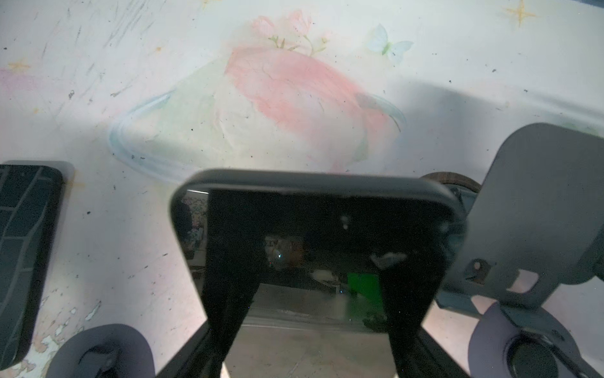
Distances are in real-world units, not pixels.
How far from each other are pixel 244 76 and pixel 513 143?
21.3 cm

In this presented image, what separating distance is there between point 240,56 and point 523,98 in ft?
0.92

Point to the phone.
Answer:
(188, 228)

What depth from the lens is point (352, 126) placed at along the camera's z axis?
206 mm

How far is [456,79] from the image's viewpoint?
21.6 cm

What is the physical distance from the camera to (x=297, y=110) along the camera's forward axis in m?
0.21

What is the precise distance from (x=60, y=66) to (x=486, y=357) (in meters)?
0.46

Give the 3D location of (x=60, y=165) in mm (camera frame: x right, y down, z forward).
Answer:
(-218, -20, 200)

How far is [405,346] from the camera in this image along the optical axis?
2.62 inches

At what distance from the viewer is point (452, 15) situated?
0.761ft

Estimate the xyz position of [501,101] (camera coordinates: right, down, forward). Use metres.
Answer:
(0.193, -0.080, 0.210)

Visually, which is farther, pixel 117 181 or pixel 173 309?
pixel 117 181

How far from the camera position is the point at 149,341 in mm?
168

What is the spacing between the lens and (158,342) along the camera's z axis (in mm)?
167

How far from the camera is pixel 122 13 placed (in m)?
0.24

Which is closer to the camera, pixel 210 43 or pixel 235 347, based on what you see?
pixel 235 347

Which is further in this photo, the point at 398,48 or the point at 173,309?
the point at 398,48

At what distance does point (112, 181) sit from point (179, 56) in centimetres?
13.0
